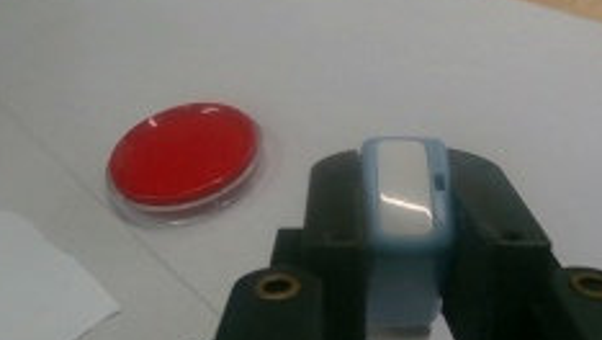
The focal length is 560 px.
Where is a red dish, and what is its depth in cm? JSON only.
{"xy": [186, 155], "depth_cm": 28.2}
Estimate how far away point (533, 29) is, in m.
0.362
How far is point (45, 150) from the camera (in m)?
0.320
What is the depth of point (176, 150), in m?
0.286
